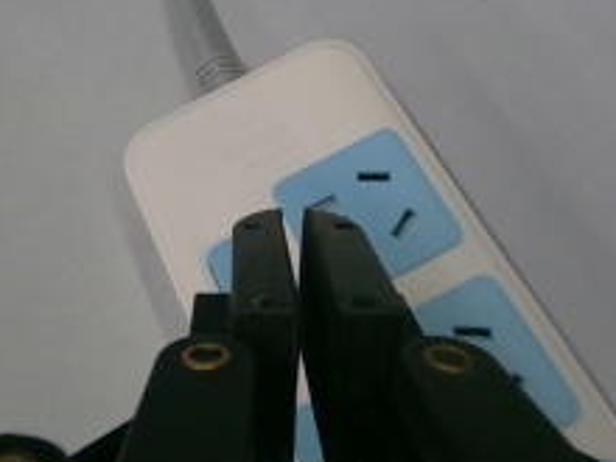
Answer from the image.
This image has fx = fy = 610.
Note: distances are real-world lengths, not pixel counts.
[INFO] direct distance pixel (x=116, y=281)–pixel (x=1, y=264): 3.9 cm.
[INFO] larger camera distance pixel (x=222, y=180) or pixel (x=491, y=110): Pixel (x=491, y=110).
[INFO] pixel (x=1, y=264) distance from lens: 18.0 cm.
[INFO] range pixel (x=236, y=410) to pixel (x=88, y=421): 12.1 cm.
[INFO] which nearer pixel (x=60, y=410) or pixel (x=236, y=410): Pixel (x=236, y=410).
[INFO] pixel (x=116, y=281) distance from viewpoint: 17.6 cm.
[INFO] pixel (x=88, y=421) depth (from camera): 16.3 cm.
